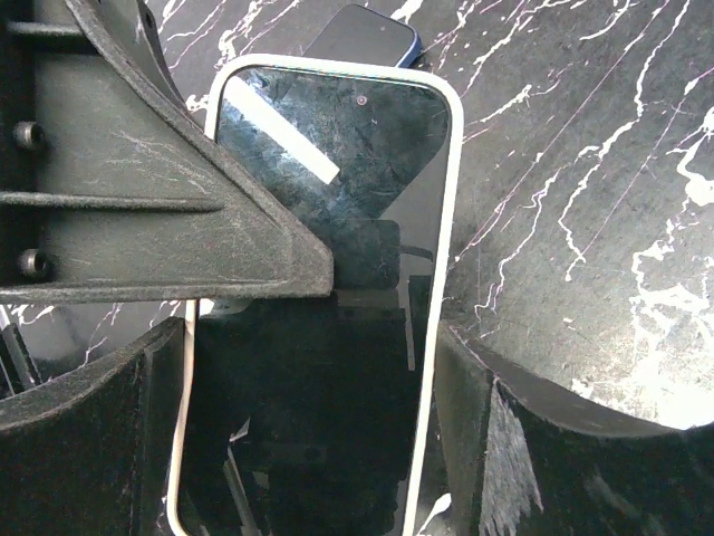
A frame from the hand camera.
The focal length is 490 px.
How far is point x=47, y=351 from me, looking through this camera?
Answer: Approx. 34.1cm
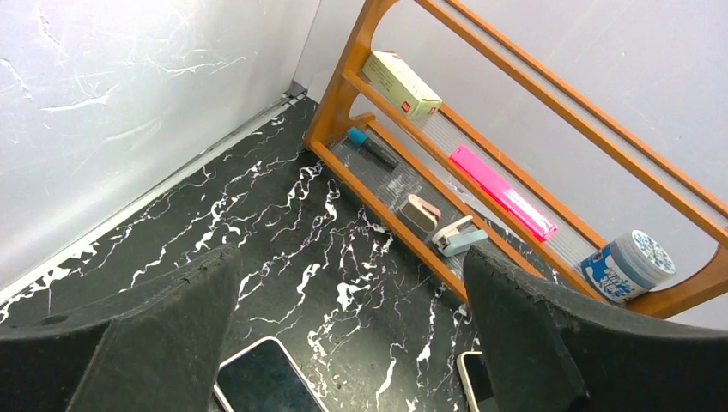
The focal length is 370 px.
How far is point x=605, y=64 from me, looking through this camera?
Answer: Approx. 55.4cm
